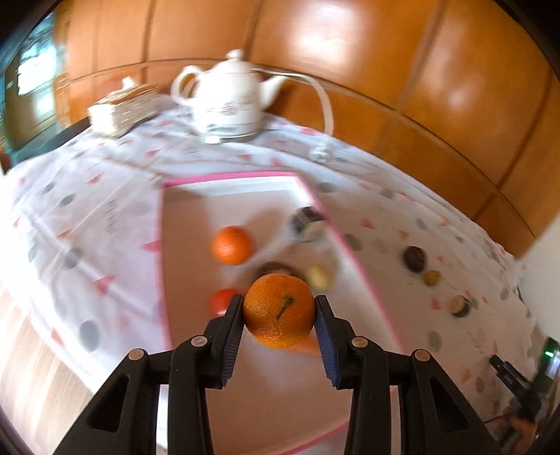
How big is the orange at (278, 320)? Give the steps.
True size ~ 3.8 cm
Opposite edges: (278, 273), (278, 348)
Size in pixels = 348 - 273 = 75 px
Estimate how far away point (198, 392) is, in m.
0.049
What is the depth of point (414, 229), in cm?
34.6
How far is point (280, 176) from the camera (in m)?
0.291
